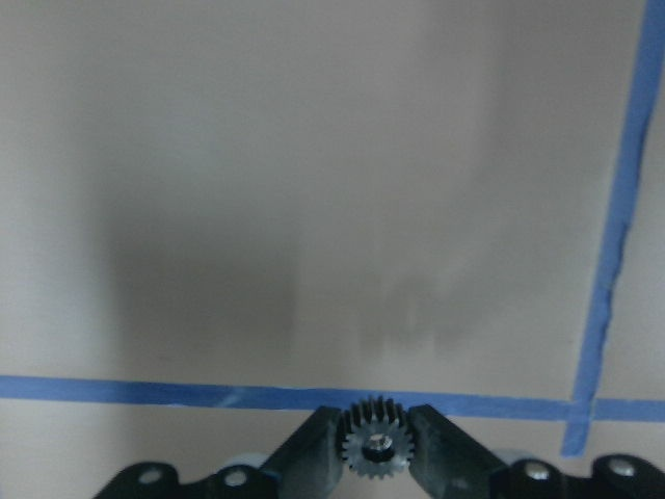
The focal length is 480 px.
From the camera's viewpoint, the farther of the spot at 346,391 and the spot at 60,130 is the spot at 346,391.
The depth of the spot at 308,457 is 0.113m.
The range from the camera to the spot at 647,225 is 0.175m.
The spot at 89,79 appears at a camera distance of 0.157m.
